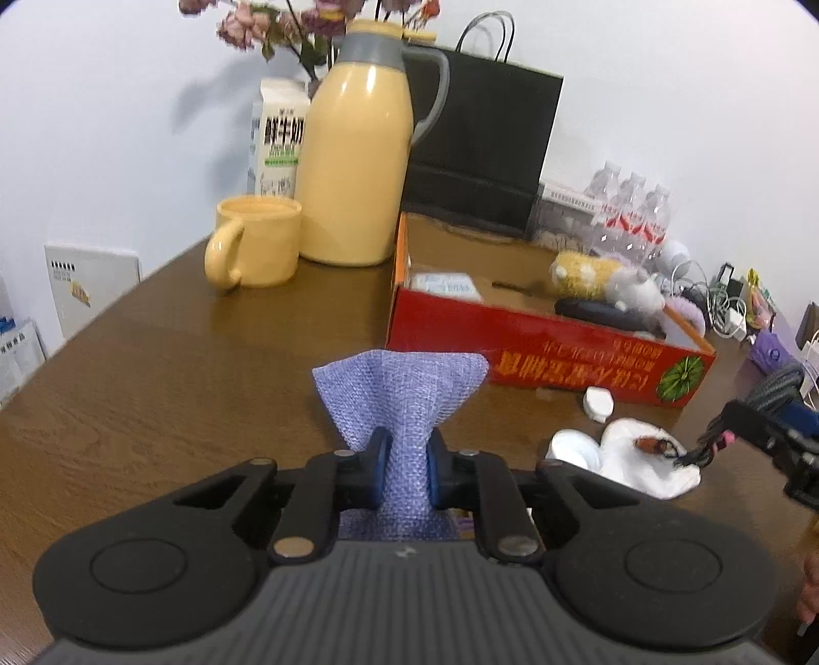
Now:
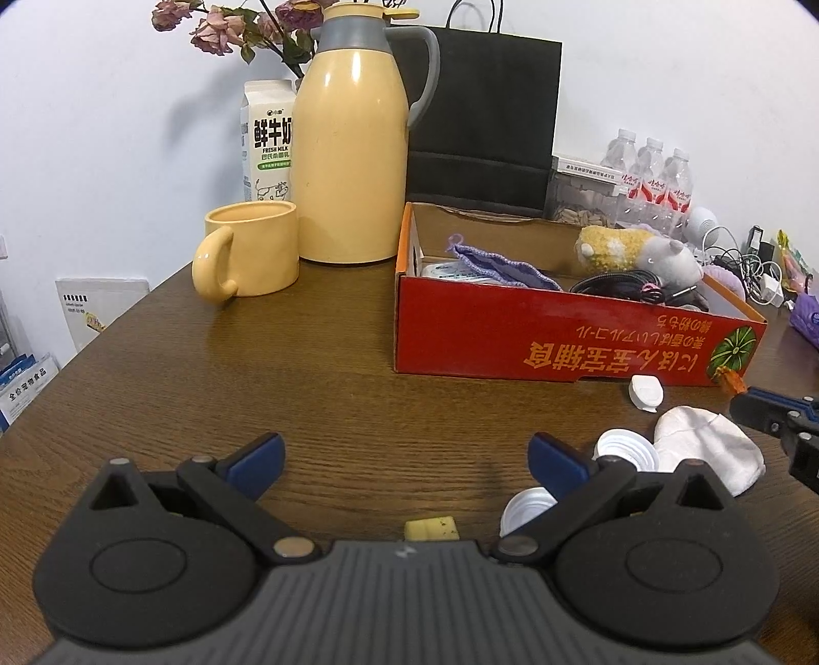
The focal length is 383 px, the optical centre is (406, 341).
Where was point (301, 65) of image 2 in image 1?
[316, 68]
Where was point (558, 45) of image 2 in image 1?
[559, 80]
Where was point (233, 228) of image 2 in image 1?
[244, 222]
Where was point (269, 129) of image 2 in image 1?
[279, 127]
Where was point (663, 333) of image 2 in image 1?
[618, 354]
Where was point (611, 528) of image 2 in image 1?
on the gripper
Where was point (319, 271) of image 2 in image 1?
[315, 268]
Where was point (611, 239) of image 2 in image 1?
[584, 264]
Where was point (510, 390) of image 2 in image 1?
[480, 391]
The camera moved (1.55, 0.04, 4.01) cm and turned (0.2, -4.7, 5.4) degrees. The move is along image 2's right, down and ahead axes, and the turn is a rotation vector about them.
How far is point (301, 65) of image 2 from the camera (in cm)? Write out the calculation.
Same point in image 1: (316, 68)
Lens distortion: too large to triangulate
Depth by eye ≈ 44.9 cm
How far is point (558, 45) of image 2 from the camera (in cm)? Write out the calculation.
Same point in image 1: (559, 80)
Lens distortion: too large to triangulate
Depth by eye ≈ 38.1 cm
